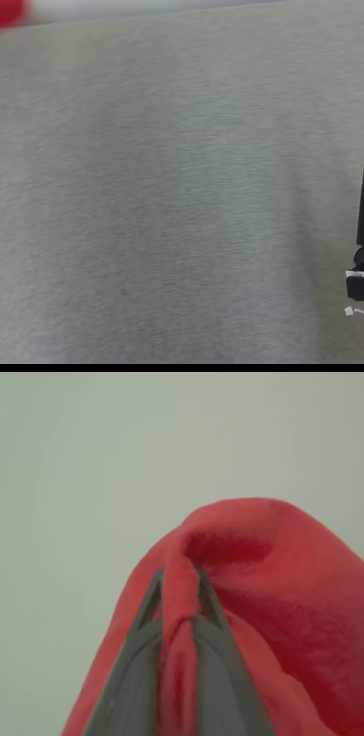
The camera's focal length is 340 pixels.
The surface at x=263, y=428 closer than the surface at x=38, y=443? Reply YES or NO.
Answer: NO
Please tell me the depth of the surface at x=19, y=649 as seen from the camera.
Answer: 35.0 cm
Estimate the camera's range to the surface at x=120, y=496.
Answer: 37.6 cm
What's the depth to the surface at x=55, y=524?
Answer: 36.0 cm
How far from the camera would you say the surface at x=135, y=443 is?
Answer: 38.0 cm
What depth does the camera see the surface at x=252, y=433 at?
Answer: 41.4 cm
